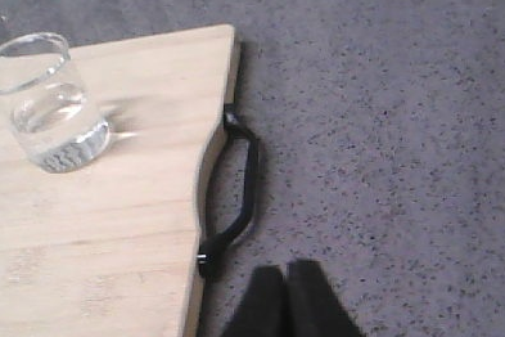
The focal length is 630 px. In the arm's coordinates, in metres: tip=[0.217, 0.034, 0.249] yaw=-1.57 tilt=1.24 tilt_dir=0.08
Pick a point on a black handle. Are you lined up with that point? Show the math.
Black handle: at (211, 248)
Going straight down, the gripper lands: below the picture
Gap right in the picture ≈ -0.063 m
Gap up in the picture ≈ 0.118 m
Picture right, in the arm's axes = (cos(yaw), sin(yaw)) = (cos(-1.57), sin(-1.57)) = (0.001, -1.000)
Picture up, in the arm's axes = (-sin(yaw), cos(yaw)) = (1.000, 0.001)
Move = gap right · picture right + gap up · picture up = -0.063 · (0.001, -1.000) + 0.118 · (1.000, 0.001) = (0.118, 0.063) m
Target = tip + move = (0.217, 0.034) + (0.118, 0.063) = (0.335, 0.097) m
Length of the move = √(0.118² + 0.063²) = 0.134 m
Lined up (within 0.02 m)? 0.134 ≥ 0.02, so no
